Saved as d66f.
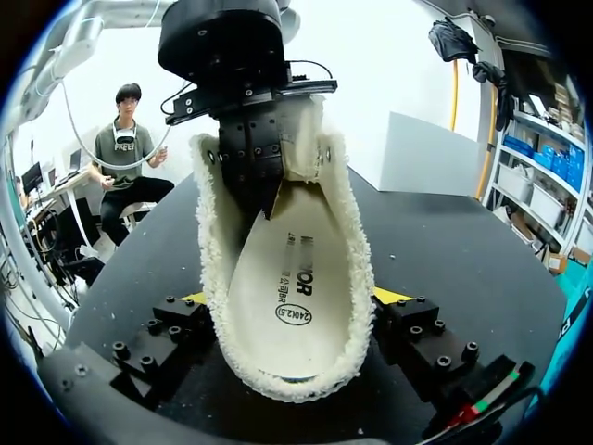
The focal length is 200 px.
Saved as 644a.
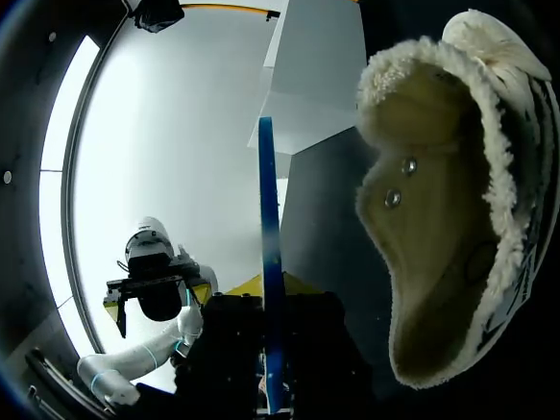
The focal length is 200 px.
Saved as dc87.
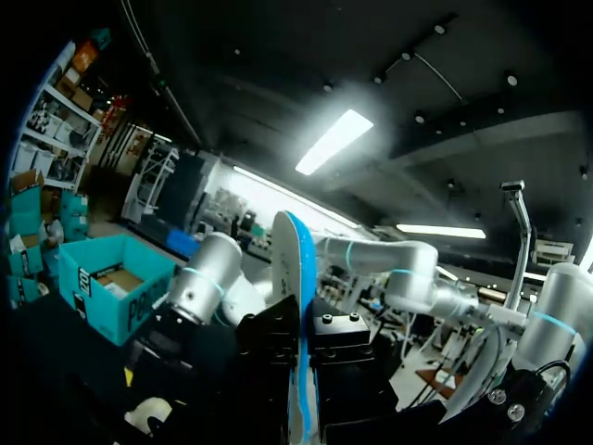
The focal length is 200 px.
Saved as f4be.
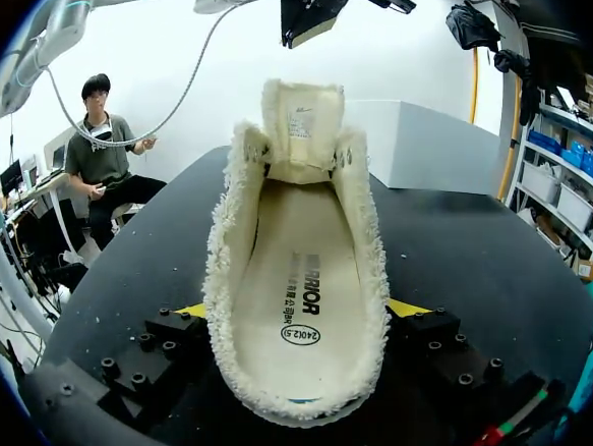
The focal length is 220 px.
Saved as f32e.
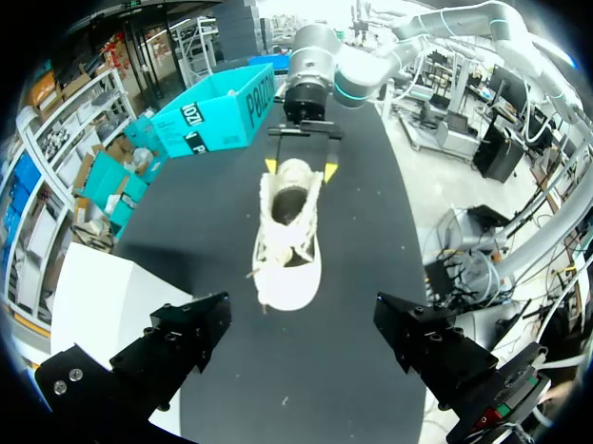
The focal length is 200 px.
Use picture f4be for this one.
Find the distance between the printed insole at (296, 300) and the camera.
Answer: Estimated at 10.0 cm.
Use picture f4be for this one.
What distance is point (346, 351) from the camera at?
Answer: Roughly 7.3 cm.
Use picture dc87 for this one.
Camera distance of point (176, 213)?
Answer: Depth: 155.6 cm.
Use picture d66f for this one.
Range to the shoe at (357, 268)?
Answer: Approximately 8.5 cm.
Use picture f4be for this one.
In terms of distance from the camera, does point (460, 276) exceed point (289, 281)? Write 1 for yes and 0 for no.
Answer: 1
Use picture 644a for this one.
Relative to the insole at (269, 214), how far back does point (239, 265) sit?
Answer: Estimated 143.1 cm.
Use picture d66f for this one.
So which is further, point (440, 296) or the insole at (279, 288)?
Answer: That would be point (440, 296).
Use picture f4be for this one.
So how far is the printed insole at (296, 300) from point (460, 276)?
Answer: Roughly 15.2 cm in a straight line.
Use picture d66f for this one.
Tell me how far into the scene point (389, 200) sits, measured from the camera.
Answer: It's 28.4 cm away.
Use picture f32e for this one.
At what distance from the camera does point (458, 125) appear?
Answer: Roughly 125.1 cm.
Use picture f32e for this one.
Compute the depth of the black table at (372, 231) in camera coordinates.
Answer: Approximately 32.8 cm.
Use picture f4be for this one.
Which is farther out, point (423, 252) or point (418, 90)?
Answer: Point (418, 90), I'd say.
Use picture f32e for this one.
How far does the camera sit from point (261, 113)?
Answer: Close to 55.3 cm.
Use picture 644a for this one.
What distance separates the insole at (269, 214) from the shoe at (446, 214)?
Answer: Looks like 9.7 cm.
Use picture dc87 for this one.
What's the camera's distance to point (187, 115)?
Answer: About 333.6 cm.
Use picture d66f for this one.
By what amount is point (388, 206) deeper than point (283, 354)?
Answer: It's 19.7 cm farther away.
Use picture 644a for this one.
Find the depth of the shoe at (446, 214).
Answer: 8.1 cm or so.
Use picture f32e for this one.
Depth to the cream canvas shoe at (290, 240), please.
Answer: I'd estimate 24.5 cm.
